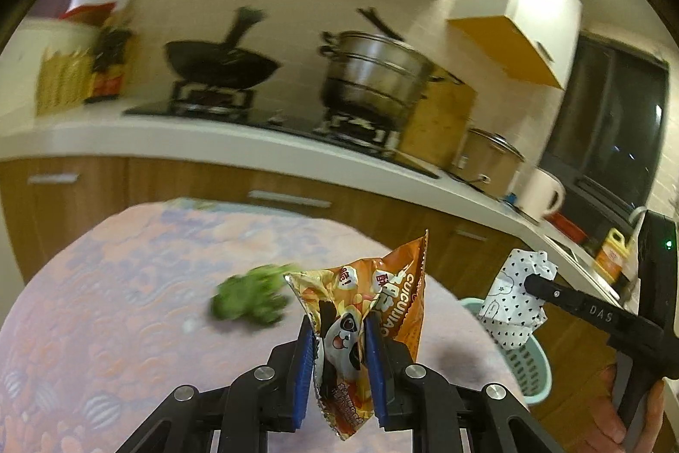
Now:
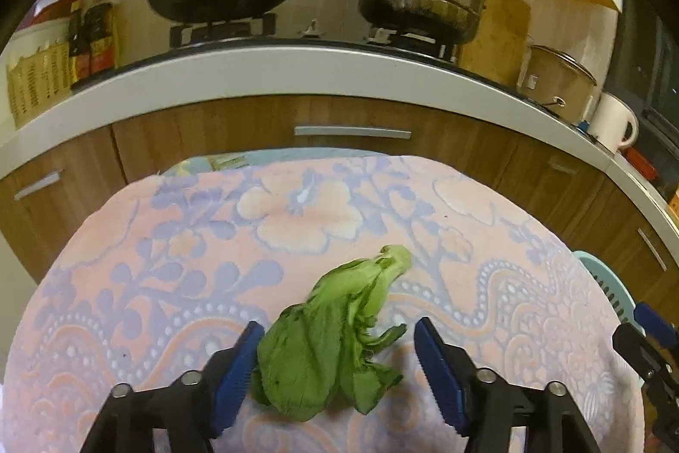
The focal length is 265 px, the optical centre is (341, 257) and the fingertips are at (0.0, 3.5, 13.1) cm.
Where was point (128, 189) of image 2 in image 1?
[141, 207]
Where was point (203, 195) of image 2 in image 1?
[192, 222]
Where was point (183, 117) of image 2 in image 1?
[180, 168]
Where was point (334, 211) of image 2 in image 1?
[265, 244]
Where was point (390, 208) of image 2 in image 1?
[300, 247]
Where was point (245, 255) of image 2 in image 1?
[214, 256]
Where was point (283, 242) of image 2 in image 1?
[235, 254]
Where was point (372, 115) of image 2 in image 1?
[304, 189]
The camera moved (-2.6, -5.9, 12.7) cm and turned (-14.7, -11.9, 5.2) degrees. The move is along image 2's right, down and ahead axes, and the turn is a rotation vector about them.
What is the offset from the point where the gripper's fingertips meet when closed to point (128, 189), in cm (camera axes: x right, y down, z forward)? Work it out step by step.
Match in image 1: (141, 207)
Lens distortion: too large to triangulate
Depth by eye ≈ 16.4 cm
Right of the camera ≈ -17.9 cm
Down from the camera ≈ -5.7 cm
Offset = (right, down, depth) − fingertips = (-17.9, -5.7, 16.4) − (0.0, 3.5, 13.1) = (-17.9, -9.2, 3.3) cm
Between the fingers? no
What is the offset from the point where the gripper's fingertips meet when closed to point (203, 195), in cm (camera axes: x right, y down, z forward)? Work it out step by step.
Match in image 1: (192, 222)
Lens distortion: too large to triangulate
Depth by eye ≈ 17.7 cm
Right of the camera ≈ -10.4 cm
Down from the camera ≈ -4.7 cm
Offset = (right, down, depth) − fingertips = (-10.4, -4.7, 17.7) − (0.0, 3.5, 13.1) = (-10.4, -8.2, 4.6) cm
Between the fingers? no
